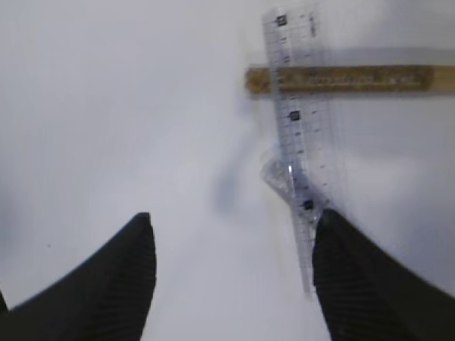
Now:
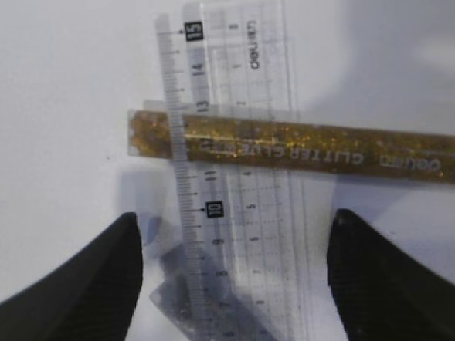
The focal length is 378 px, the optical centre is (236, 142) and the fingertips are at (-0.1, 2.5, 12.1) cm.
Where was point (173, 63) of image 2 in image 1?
[271, 38]
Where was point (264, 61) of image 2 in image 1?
[318, 32]
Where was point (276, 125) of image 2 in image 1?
[327, 67]
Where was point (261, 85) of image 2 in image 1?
[317, 44]
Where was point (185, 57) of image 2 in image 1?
[277, 34]
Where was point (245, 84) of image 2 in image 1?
[308, 45]
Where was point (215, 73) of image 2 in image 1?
[293, 41]
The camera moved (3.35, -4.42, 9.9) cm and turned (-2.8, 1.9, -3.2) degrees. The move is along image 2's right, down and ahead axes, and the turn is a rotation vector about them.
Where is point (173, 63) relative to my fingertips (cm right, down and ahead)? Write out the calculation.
Same point in image 1: (271, 38)
Lens distortion: small
Without the rotation = (271, 38) rotated by (2.8, -1.9, 3.2) degrees = (265, 20)
Disparity in x = 265 - 173 = 92 px
Pixels from centre = 265 - 236 = 29 px
Depth = (focal length * move right - pixels from centre * move ahead) / disparity = (378 * 3.35 - 29 * 9.9) / 92 = (1266.3 - 287.1) / 92 = 979.2 / 92 = 10.6 cm
Right of the camera = (x - centre x) * depth / focal length = (173 - 236) * 10.6 / 378 = -1.8 cm
Down from the camera = (y - centre y) * depth / focal length = (63 - 142) * 10.6 / 378 = -2.2 cm
From the fingertips = (right, down, depth) - fingertips = (-1.8, -2.2, 10.6) - (-0.1, 2.5, 12.1) = (-1.7, -4.7, -1.5) cm
Would the fingertips close on that exact spot? no
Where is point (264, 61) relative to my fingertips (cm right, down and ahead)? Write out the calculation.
Same point in image 1: (318, 32)
Lens distortion: small
Without the rotation = (318, 32) rotated by (2.8, -1.9, 3.2) degrees = (313, 17)
Disparity in x = 313 - 264 = 49 px
Pixels from centre = 313 - 236 = 77 px
Depth = (focal length * move right - pixels from centre * move ahead) / disparity = (378 * 3.35 - 77 * 9.9) / 49 = (1266.3 - 762.3) / 49 = 504 / 49 = 10.3 cm
Right of the camera = (x - centre x) * depth / focal length = (264 - 236) * 10.3 / 378 = 0.8 cm
Down from the camera = (y - centre y) * depth / focal length = (61 - 142) * 10.3 / 378 = -2.2 cm
From the fingertips = (right, down, depth) - fingertips = (0.8, -2.2, 10.3) - (-0.1, 2.5, 12.1) = (0.9, -4.7, -1.8) cm
Would the fingertips close on that exact spot? no
